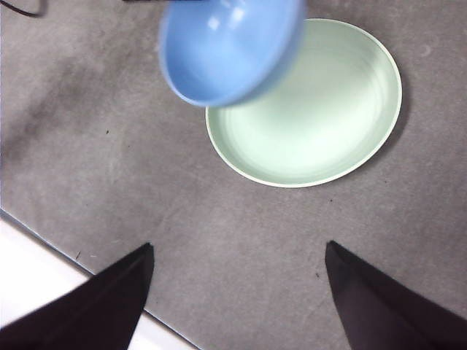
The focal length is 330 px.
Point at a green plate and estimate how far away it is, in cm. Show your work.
Location: (326, 118)
Edge pixels: (241, 174), (384, 48)
Apparent size = sqrt((384 - 241)^2 + (174 - 48)^2) = 191 px
Physical size ≈ 19.2 cm
Depth = focal length * physical size / apparent size = 330 * 19.2 / 191 = 33.2 cm
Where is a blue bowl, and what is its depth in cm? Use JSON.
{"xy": [226, 50], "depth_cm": 32.3}
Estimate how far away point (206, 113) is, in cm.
36.7
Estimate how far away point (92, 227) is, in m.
0.388
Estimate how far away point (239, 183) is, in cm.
35.6
